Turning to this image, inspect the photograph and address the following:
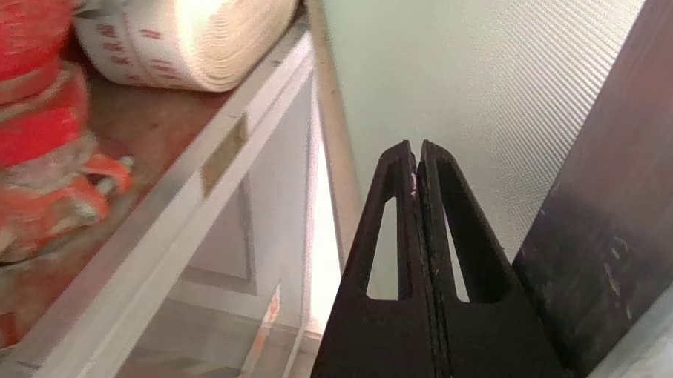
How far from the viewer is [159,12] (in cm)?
44.2

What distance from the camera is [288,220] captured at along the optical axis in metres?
0.820

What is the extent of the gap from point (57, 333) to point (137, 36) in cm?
27.0

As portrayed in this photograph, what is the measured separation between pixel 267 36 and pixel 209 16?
0.149 meters

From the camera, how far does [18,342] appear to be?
0.320m

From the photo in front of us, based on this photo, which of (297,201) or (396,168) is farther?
(297,201)

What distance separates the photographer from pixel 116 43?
46.8 cm

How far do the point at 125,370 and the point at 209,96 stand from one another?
290 mm

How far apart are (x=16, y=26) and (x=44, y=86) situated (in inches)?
1.78

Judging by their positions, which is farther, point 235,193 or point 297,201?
point 297,201

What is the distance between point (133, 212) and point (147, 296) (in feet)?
0.228

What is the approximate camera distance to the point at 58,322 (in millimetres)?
328

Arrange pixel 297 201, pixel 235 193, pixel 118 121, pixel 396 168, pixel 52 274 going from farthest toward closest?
pixel 297 201
pixel 235 193
pixel 118 121
pixel 52 274
pixel 396 168

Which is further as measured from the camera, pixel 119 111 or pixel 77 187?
pixel 119 111

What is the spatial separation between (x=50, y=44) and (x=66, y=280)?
0.163 m

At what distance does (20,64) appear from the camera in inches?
11.39

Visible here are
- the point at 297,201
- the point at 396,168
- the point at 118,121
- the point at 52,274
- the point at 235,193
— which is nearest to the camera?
the point at 396,168

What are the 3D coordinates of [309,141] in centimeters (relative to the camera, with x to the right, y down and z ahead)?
(-4.2, -8.1, 82.8)

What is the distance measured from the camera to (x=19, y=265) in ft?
1.164

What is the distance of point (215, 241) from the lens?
53.0cm

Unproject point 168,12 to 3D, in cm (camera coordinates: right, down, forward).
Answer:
(-15.0, -16.0, 44.3)

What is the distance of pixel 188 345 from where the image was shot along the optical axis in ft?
1.670

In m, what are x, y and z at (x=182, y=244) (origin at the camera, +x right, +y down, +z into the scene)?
(-0.139, 0.050, 0.454)
